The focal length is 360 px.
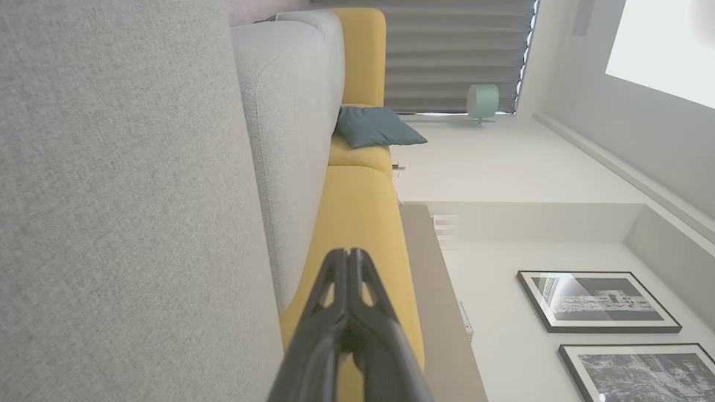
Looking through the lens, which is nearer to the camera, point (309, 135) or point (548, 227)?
point (309, 135)

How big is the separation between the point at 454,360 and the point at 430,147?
208.6cm

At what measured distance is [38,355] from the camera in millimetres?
136

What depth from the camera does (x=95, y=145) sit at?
170 millimetres

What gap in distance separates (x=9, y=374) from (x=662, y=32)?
127.62 inches

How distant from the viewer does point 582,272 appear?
199.3 centimetres

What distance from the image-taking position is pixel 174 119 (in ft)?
0.80

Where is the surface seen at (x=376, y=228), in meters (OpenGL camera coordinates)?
(0.067, -0.099, -1.296)

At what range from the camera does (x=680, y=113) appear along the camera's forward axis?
7.342 feet

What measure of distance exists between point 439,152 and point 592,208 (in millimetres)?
1139

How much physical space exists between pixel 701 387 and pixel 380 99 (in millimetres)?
2507

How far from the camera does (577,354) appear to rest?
1.47 metres

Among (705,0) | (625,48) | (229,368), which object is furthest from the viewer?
(625,48)

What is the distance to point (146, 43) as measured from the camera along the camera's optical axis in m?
0.22

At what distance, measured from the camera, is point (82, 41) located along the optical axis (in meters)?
0.17

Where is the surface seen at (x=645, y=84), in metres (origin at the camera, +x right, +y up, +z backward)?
(1.916, 0.778, -2.460)

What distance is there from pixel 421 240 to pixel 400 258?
0.64 m

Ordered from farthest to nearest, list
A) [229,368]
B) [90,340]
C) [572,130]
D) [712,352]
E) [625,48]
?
[572,130] → [625,48] → [712,352] → [229,368] → [90,340]

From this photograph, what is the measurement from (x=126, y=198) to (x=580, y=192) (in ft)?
8.42

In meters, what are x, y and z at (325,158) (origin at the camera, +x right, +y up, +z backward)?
(-0.117, 0.154, -1.326)

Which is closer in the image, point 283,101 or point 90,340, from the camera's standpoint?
point 90,340

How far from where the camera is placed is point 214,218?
0.30 meters

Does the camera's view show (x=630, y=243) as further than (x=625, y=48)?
No
